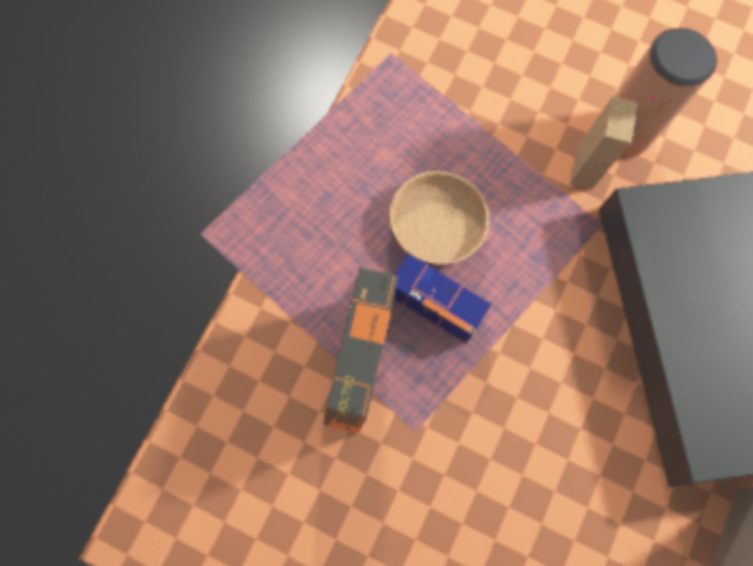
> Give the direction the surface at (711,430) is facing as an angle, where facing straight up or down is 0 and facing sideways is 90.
approx. 0°
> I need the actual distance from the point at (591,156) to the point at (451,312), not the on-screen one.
approx. 18 cm
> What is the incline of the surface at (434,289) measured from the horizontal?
approx. 0°
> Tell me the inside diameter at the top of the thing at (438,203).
approx. 8 cm
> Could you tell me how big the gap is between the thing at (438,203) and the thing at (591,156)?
approx. 9 cm
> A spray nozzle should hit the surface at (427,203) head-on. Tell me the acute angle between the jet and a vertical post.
approx. 0°
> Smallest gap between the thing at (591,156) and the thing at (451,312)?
approx. 15 cm
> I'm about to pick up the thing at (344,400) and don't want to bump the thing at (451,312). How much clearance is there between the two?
approx. 1 cm
